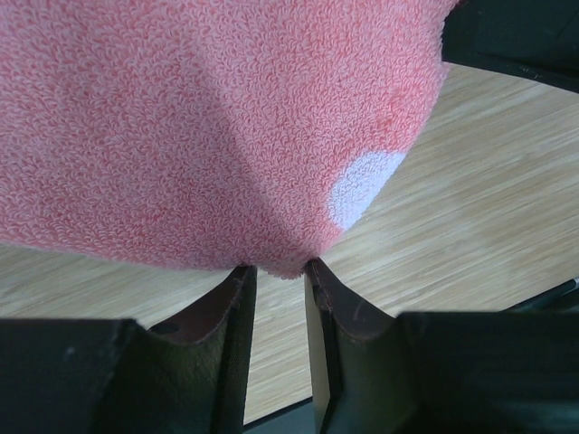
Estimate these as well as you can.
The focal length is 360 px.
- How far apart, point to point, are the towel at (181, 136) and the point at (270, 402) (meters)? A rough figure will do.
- Straight line: 0.20 m.
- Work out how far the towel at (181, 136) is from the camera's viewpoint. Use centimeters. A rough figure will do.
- Roughly 9 cm from the viewpoint.
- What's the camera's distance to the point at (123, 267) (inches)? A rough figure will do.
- 5 in from the camera.
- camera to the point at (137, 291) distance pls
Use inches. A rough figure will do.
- 6 in from the camera.
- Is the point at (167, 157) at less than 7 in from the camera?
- yep
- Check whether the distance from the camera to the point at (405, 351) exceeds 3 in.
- nope
